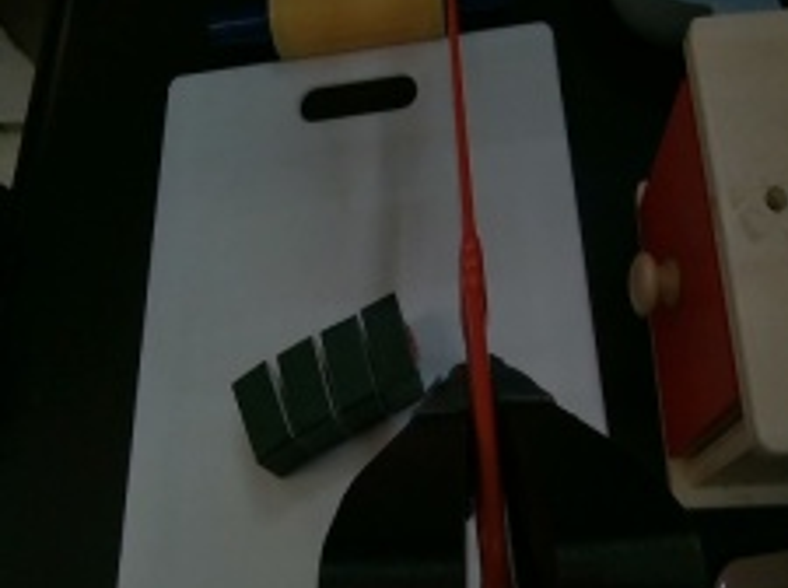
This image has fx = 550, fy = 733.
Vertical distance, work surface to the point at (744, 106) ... 10 cm
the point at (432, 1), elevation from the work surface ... 3 cm
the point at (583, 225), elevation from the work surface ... 0 cm
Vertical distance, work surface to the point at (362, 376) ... 3 cm
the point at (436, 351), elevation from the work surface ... 0 cm
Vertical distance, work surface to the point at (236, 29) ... 2 cm
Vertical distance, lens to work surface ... 30 cm
